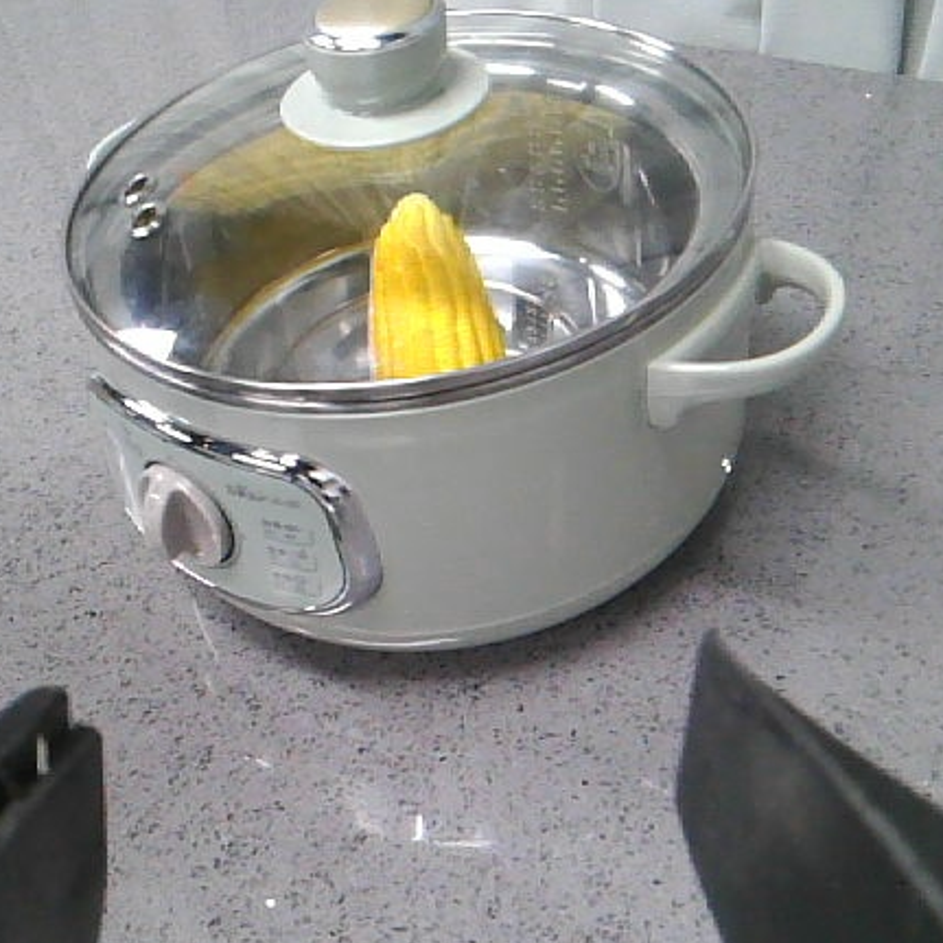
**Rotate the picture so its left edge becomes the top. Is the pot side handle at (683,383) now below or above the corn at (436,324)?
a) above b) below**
b

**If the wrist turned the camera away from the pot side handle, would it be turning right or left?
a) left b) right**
a

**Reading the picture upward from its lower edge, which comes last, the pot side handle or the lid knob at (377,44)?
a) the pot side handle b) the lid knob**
b

